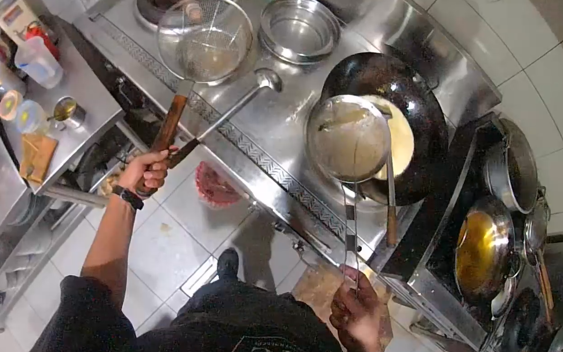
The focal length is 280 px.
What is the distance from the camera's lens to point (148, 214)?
4.541 ft

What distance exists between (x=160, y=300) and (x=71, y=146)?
1027mm

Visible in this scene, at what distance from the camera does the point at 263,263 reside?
146.0 cm

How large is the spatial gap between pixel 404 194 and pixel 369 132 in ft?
1.44

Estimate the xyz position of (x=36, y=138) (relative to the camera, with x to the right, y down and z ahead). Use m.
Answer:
(-0.738, -0.106, 0.601)

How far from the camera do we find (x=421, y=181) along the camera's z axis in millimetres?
904

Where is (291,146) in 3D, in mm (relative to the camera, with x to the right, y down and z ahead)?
(32, -93, 883)

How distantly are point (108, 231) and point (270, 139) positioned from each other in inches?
22.19

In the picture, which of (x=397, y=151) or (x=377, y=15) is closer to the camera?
(x=397, y=151)

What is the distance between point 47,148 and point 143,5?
655 mm

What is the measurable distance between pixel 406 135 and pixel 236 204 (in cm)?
81.8

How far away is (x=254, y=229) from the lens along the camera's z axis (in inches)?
56.28

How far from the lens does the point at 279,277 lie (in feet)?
4.76

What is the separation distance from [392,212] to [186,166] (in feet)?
3.46

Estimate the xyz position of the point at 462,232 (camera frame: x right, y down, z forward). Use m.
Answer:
(0.540, 0.169, 0.685)

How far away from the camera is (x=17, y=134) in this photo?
1.796 ft

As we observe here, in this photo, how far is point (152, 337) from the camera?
35.4 cm

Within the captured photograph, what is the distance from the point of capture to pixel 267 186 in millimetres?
812

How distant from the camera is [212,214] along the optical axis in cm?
135.9
